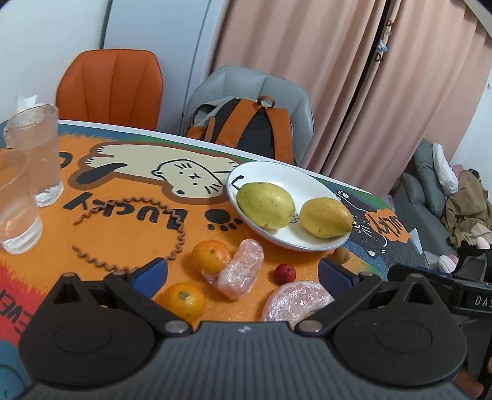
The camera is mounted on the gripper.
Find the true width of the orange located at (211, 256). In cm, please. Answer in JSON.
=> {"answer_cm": 3.8}
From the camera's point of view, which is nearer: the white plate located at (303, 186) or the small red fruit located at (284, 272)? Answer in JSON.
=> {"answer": "small red fruit"}
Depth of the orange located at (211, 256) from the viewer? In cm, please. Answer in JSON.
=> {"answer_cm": 22.5}
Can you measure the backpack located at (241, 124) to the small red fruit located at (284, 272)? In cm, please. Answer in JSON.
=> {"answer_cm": 57.5}
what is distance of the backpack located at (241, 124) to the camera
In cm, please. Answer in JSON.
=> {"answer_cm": 71.5}
